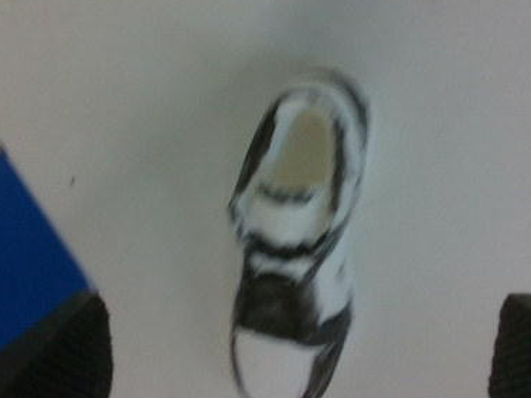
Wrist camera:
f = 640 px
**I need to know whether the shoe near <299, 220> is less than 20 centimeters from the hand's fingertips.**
Yes.

